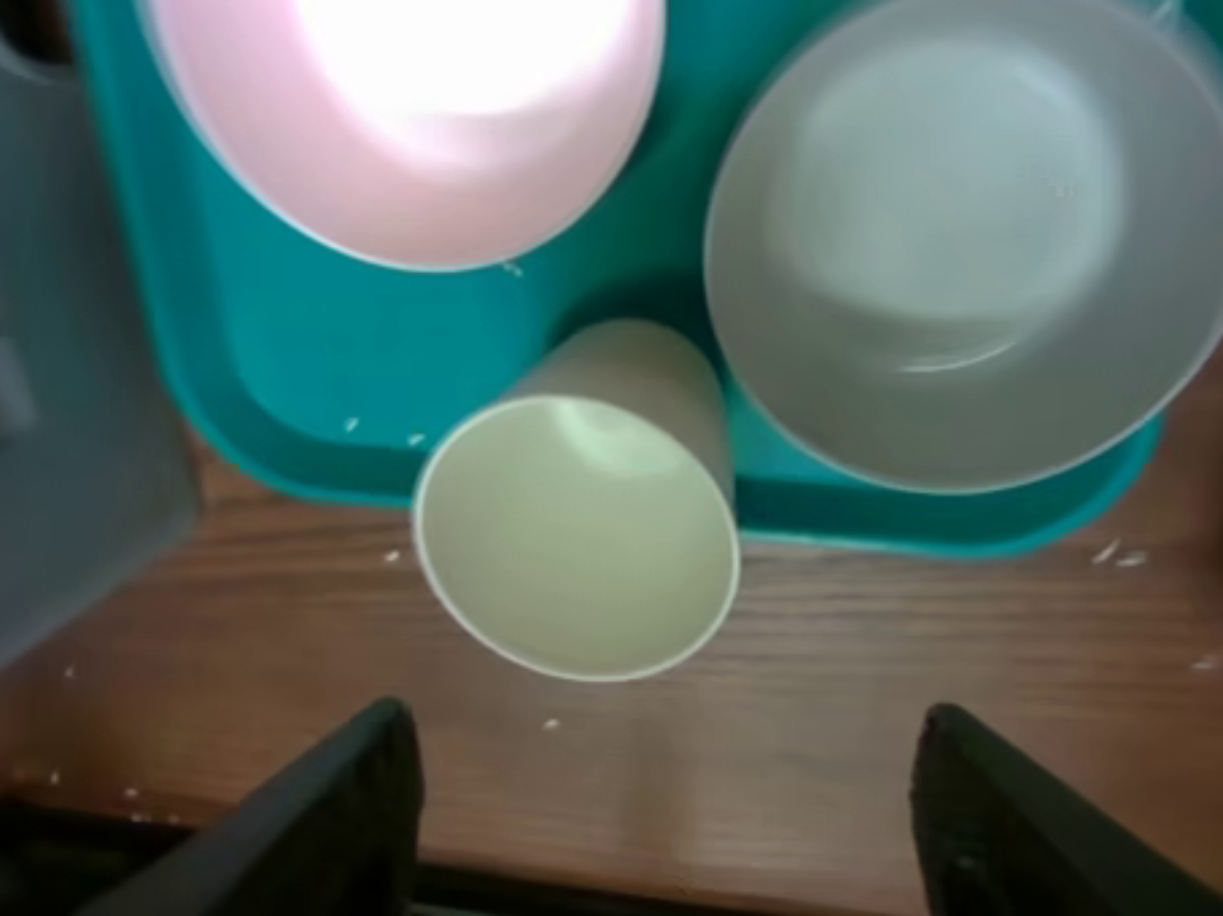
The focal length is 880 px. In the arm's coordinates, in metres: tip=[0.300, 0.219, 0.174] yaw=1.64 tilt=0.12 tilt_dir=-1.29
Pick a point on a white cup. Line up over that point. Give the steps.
White cup: pixel (577, 542)
Where the gripper would land: (728, 341)
Error right in the picture ≈ -0.039 m
Error up in the picture ≈ -0.058 m
Picture right, in the arm's axes = (cos(yaw), sin(yaw)) = (cos(1.64), sin(1.64)) = (-0.069, 0.998)
Picture up, in the arm's axes = (-sin(yaw), cos(yaw)) = (-0.998, -0.069)
Move = error right × picture right + error up × picture up = -0.039 × (-0.069, 0.998) + (-0.058) × (-0.998, -0.069) = (0.061, -0.035) m
Target = tip + move = (0.300, 0.219) + (0.061, -0.035) = (0.361, 0.184) m
Distance to move = √(0.061² + (-0.035)²) = 0.070 m
Lined up before moving (within 0.02 m)? 0.070 ≥ 0.02, so no
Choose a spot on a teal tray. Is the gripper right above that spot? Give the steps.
Teal tray: pixel (332, 354)
Where the gripper would land: (728, 341)
Error right in the picture ≈ -0.131 m
Error up in the picture ≈ -0.030 m
Picture right, in the arm's axes = (cos(yaw), sin(yaw)) = (cos(1.64), sin(1.64)) = (-0.069, 0.998)
Picture up, in the arm's axes = (-sin(yaw), cos(yaw)) = (-0.998, -0.069)
Move = error right × picture right + error up × picture up = -0.131 × (-0.069, 0.998) + (-0.030) × (-0.998, -0.069) = (0.039, -0.129) m
Target = tip + move = (0.300, 0.219) + (0.039, -0.129) = (0.339, 0.090) m
Distance to move = √(0.039² + (-0.129)²) = 0.135 m
Lined up (within 0.02 m)? 0.135 ≥ 0.02, so no
